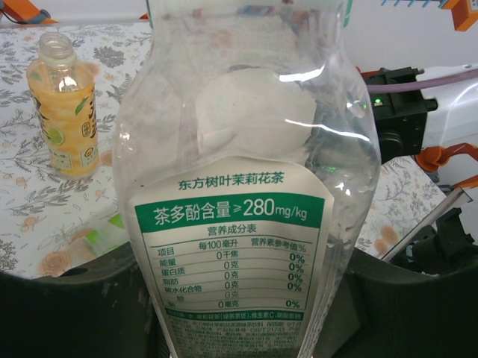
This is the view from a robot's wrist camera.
Q1. If the bottle at (60, 80) and the white-and-green label at (234, 229) got mixed up and traded places, where would the bottle at (60, 80) sit relative to the white-and-green label at (234, 229) afterward, right or left?
A1. right

Q2. Which way does the white-and-green label at (234, 229) slide in the picture if it's pulled toward the bottle at (60, 80), right or left?
A2. left

Q3. If this were one lens of a stereo pair, which would show the smaller disparity between left and right images: the white-and-green label at (234, 229) or the bottle at (60, 80)?
A3. the bottle

